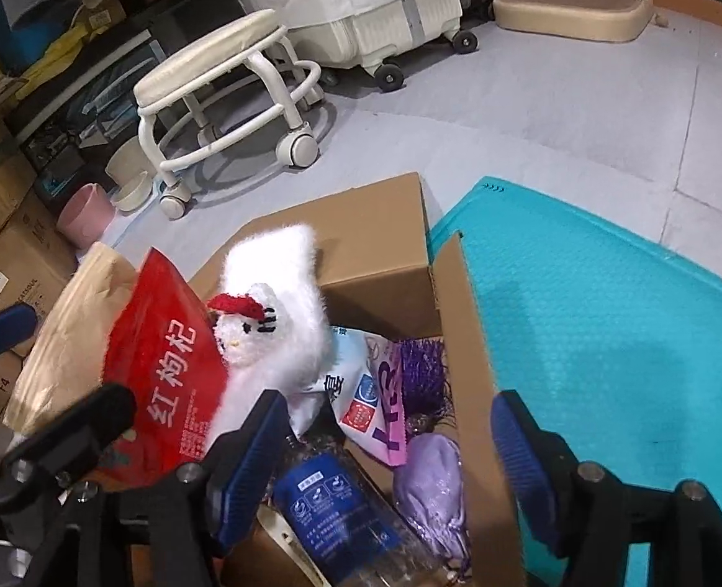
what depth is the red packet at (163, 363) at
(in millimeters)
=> 189 millimeters
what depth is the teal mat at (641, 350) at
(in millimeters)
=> 222 millimeters
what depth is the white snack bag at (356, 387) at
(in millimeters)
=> 214 millimeters
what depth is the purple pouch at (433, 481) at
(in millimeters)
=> 181 millimeters
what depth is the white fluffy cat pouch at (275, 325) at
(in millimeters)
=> 206 millimeters
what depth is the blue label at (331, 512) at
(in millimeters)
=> 176 millimeters
